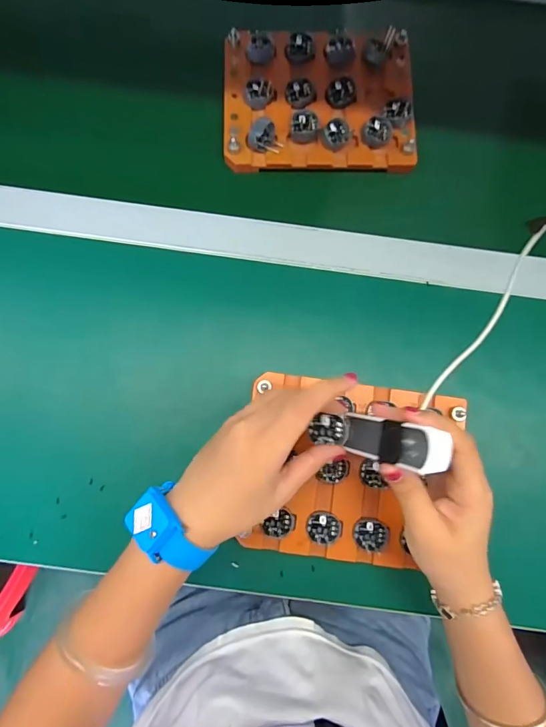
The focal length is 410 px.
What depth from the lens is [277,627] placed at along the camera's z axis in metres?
0.386

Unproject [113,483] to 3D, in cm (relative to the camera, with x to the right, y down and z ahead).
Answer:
(-14.2, 10.7, 36.9)

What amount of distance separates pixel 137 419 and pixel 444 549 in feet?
0.884

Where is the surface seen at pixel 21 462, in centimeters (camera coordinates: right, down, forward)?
(-22.5, 8.8, 37.0)

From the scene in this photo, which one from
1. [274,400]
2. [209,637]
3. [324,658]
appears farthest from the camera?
[209,637]

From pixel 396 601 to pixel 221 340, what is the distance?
10.91 inches

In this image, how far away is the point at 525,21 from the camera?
3.130 feet

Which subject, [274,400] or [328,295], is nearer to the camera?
[274,400]

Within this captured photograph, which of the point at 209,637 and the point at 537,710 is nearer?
the point at 537,710

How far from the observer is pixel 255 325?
1.300ft

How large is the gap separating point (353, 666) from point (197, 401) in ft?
0.895

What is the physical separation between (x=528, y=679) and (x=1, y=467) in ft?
1.437

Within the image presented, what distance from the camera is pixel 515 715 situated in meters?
0.273

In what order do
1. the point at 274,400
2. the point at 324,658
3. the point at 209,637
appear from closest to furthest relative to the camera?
the point at 274,400
the point at 324,658
the point at 209,637

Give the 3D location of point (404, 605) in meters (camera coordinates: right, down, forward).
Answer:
(0.113, 0.208, 0.355)

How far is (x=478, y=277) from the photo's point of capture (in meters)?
0.388

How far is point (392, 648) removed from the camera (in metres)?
0.434

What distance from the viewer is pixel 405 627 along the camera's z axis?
45.5 cm

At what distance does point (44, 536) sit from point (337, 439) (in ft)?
0.891

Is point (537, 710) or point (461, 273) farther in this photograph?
point (461, 273)

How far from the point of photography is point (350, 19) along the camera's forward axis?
99.7 centimetres

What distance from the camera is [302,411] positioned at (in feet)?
0.820

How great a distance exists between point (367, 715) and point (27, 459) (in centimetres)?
35.8
